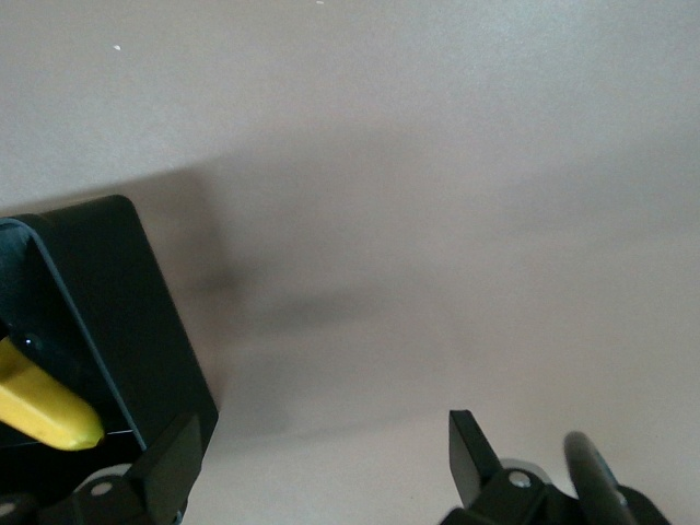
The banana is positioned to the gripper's left.
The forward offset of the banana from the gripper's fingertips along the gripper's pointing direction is 15.3 cm.
